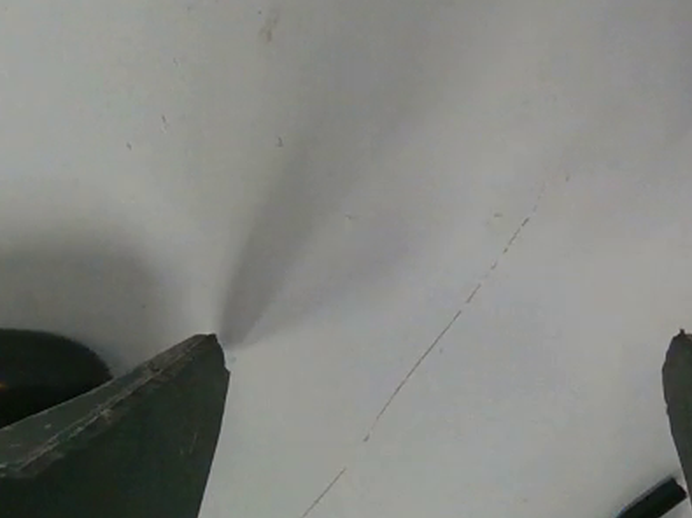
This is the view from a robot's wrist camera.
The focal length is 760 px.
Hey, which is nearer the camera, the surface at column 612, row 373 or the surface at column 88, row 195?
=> surface at column 88, row 195
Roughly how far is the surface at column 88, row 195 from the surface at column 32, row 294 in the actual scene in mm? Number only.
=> 23
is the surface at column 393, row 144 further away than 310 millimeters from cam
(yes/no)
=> No
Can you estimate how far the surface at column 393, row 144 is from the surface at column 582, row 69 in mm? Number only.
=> 41
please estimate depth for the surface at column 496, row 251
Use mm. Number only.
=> 160
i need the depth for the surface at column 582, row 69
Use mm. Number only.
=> 146
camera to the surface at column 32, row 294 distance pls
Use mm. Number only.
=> 149
